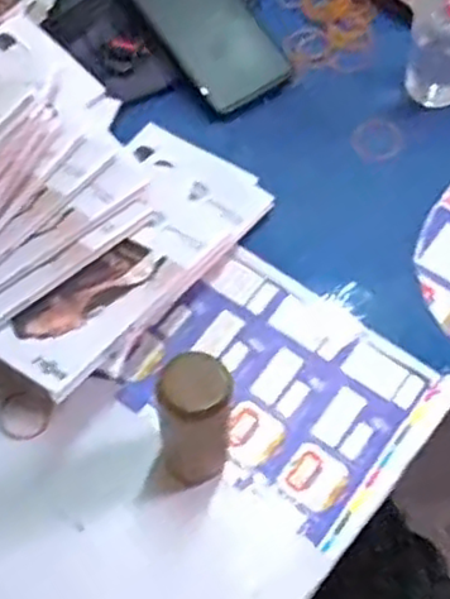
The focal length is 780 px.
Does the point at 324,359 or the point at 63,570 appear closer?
the point at 63,570

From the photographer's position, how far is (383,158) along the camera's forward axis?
2.001 ft

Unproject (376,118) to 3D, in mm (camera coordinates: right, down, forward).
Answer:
(116, -139, 630)

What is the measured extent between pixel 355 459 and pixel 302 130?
0.865 feet

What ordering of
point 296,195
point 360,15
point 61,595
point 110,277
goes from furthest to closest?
point 360,15, point 296,195, point 110,277, point 61,595

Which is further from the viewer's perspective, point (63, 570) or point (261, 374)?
point (261, 374)

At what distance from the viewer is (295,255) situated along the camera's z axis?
573 millimetres

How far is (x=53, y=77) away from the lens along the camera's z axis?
589 mm

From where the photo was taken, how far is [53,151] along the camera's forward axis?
0.544 m

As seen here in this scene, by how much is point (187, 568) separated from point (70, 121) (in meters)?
0.318

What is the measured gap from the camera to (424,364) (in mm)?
528

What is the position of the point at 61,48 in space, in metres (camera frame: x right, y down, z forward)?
(-0.125, -0.189, 0.606)

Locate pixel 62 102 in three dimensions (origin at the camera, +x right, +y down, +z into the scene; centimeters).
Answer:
(-11.8, -14.1, 57.5)

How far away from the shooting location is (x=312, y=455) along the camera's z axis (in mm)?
496

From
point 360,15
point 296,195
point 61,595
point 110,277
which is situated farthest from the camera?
point 360,15

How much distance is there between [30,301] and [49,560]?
16.1 centimetres

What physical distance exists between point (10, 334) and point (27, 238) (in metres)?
0.072

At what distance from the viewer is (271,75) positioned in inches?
25.11

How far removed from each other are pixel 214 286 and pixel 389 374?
134 millimetres

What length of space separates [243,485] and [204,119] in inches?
11.31

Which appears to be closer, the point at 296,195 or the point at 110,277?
the point at 110,277

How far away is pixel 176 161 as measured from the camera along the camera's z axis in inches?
23.63

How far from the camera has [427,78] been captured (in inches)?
24.79
